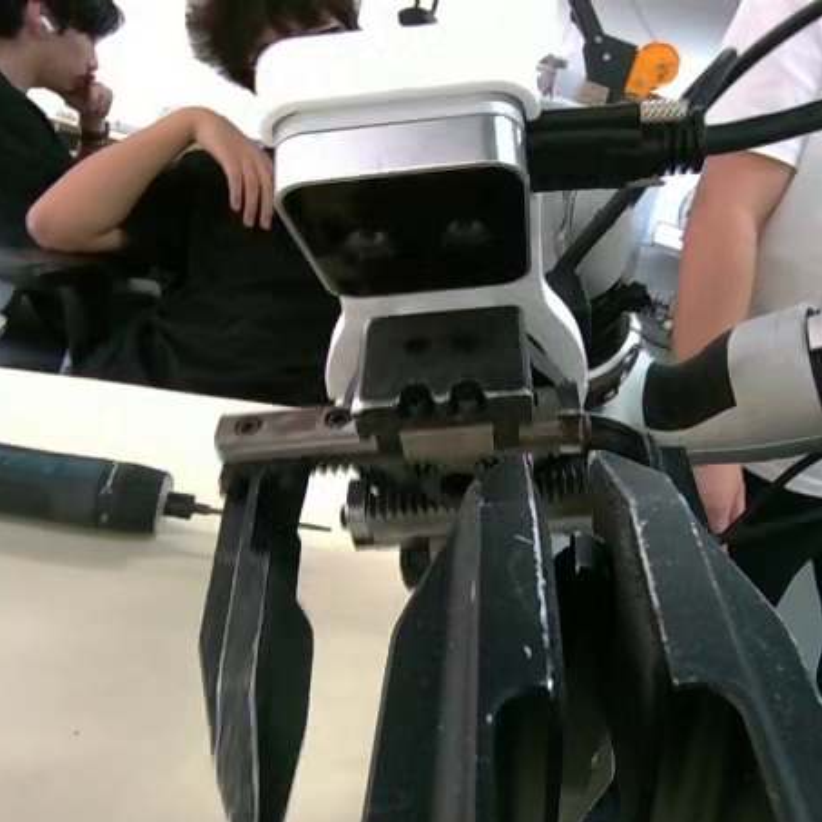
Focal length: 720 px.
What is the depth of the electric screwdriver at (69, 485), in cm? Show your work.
Actual size ~ 3.7 cm
Endpoints: (65, 523), (74, 455)
Size in the image = sqrt((74 - 65)**2 + (523 - 455)**2) = 69 px
Distance from the camera = focal length * actual size / size in the image = 720 * 3.7 / 69 = 38.6 cm
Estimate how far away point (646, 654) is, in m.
0.061
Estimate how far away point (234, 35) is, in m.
0.882
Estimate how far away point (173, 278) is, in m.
1.056
